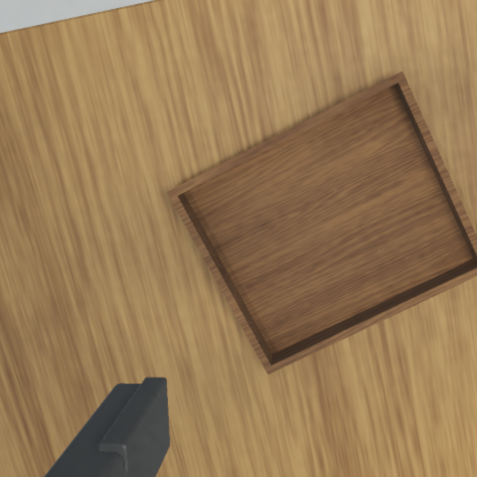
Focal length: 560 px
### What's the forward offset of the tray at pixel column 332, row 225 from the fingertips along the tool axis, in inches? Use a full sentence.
The remaining forward travel before the fingers are even with the tray at pixel column 332, row 225 is 11.9 inches.

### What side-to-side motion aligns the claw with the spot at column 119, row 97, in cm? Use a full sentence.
The lateral move that lines the hand up with the spot at column 119, row 97 is 16.3 centimeters to the left.

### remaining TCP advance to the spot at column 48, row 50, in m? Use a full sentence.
For the fingertips to be even with the spot at column 48, row 50, the arm must advance 0.301 meters.

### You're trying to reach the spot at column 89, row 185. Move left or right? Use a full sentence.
Relative to the gripper, the spot at column 89, row 185 is on the left.

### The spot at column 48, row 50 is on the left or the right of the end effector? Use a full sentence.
The side of the gripper that the spot at column 48, row 50 is on is the left.

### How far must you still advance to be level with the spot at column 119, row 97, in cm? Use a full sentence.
The spot at column 119, row 97 lies ahead of the gripper tips, along the gripper axis, by 30.2 centimeters.

